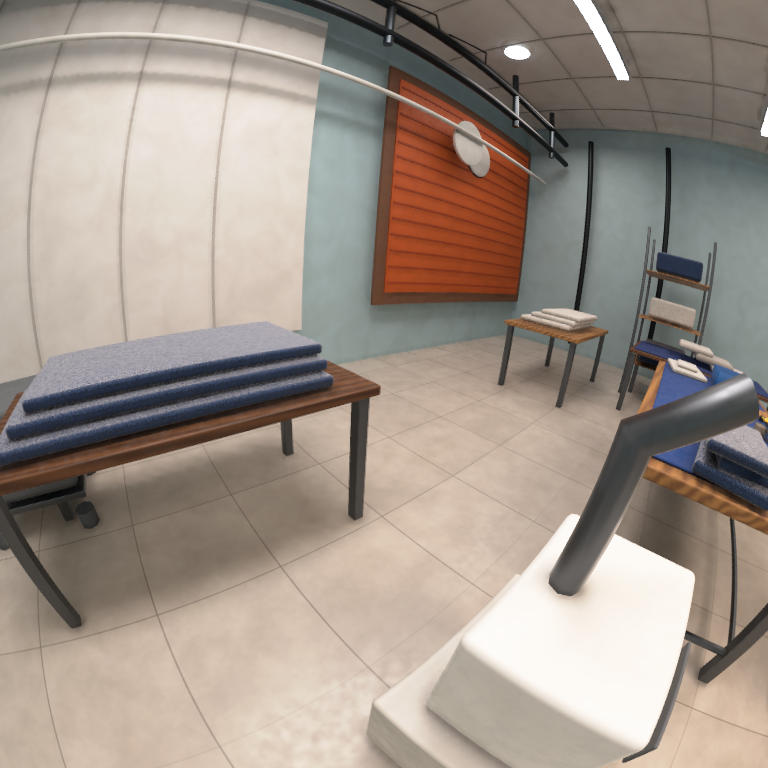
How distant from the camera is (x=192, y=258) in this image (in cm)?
243.0

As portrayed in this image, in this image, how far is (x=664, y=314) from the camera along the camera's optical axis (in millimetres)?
3274

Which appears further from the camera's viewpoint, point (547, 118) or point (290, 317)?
point (547, 118)

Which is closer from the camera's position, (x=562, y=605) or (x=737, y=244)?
(x=562, y=605)

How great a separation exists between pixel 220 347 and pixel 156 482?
112.1 centimetres

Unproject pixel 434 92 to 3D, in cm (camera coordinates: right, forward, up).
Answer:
(65.2, 333.3, 376.6)

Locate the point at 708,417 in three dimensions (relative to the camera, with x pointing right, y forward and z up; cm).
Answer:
(40.6, 29.7, -4.2)

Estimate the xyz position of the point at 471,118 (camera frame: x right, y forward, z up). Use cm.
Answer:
(126.5, 387.3, 383.8)

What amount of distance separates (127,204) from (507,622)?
3.140m

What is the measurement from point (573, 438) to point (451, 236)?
310.3cm

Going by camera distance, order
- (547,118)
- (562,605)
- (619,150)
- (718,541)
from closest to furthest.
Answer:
(562,605) → (718,541) → (619,150) → (547,118)

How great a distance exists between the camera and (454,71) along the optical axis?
8.183ft

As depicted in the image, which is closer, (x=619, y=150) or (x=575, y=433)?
(x=575, y=433)

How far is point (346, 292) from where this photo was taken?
3775 mm

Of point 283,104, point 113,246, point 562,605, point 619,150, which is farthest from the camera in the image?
point 619,150

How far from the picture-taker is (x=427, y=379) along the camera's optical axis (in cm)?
375.5

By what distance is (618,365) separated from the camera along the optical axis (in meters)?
5.087

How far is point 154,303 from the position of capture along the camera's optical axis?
91.77 inches

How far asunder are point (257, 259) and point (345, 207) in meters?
1.196

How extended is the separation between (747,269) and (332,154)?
20.114ft

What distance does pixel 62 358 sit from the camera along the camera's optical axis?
102.5 centimetres

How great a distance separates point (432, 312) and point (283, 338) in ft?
12.154

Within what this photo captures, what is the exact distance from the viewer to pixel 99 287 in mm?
1964
